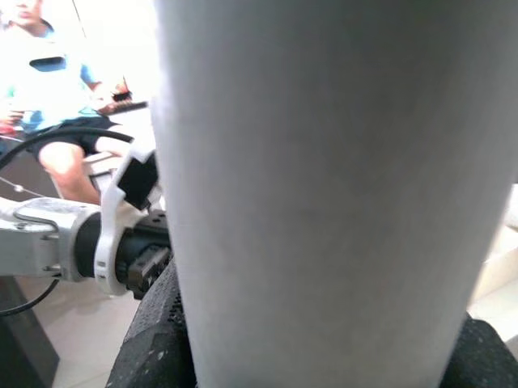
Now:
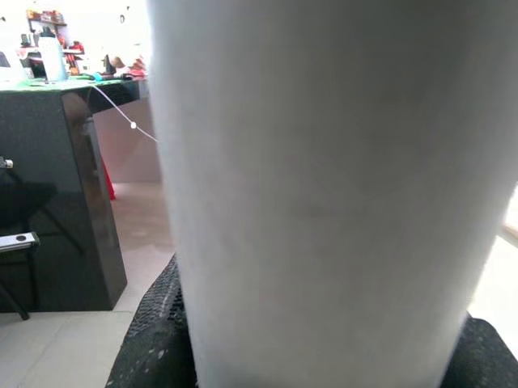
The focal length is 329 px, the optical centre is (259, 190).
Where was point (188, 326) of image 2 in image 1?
on the gripper
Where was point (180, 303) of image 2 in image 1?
on the gripper
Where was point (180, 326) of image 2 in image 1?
on the gripper
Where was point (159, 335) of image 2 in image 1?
on the gripper
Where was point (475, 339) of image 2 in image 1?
on the gripper
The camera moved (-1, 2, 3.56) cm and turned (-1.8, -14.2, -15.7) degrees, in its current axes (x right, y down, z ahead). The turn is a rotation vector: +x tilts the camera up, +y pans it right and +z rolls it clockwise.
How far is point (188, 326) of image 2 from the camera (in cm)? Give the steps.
Same point in image 1: it moves with the camera, so can't triangulate
Depth ≈ 6.3 cm
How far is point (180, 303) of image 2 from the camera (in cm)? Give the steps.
Same point in image 1: it moves with the camera, so can't triangulate
Depth ≈ 6.6 cm
